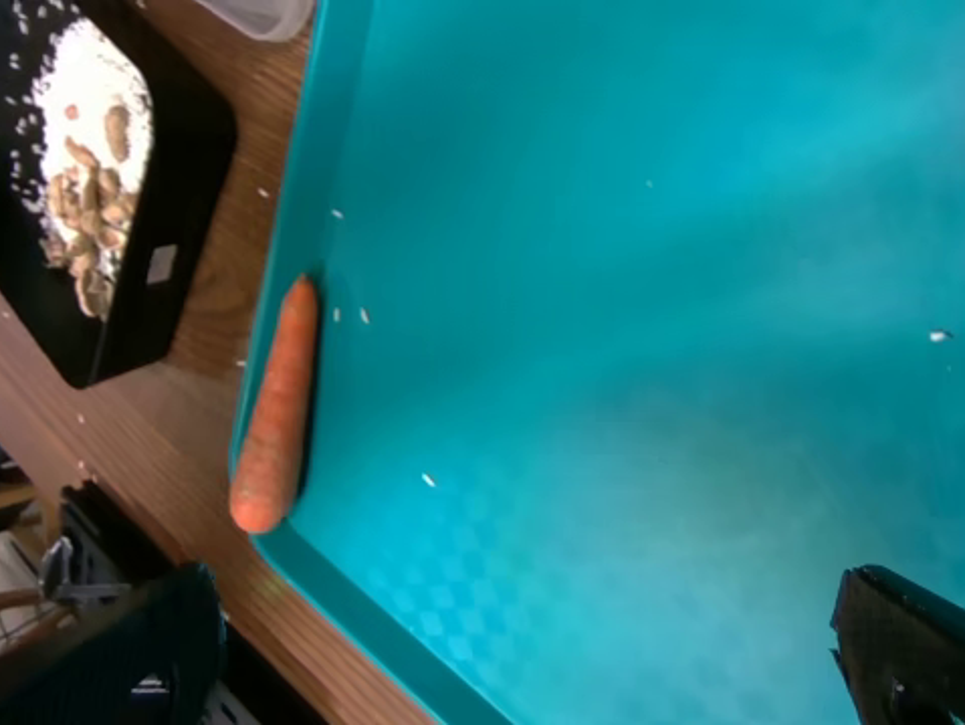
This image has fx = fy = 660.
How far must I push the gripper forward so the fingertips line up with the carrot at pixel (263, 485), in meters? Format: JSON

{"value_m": 0.182}

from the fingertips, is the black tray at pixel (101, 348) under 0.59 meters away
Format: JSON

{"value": true}

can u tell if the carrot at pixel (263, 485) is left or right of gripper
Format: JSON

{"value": "left"}

